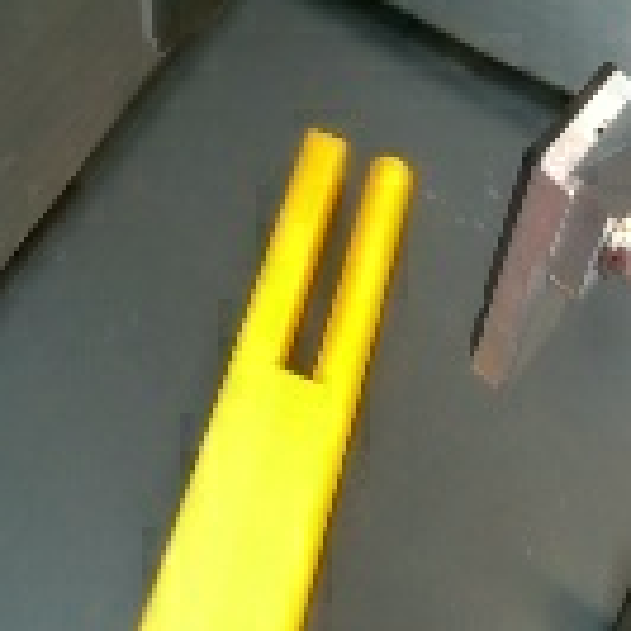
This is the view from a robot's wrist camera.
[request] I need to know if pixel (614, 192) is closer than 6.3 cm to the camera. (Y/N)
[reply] N.
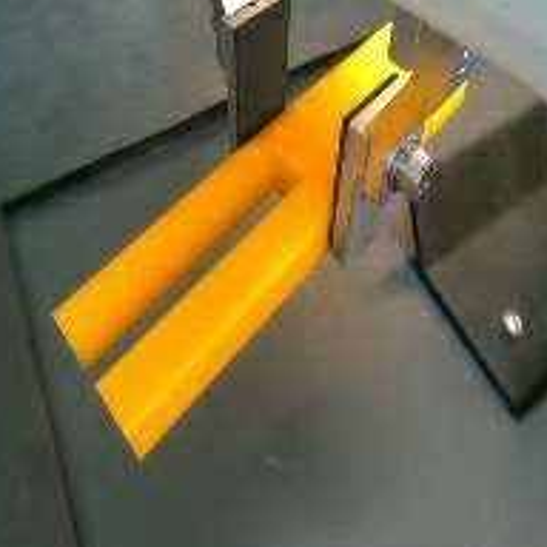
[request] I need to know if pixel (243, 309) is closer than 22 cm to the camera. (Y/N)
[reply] Y.
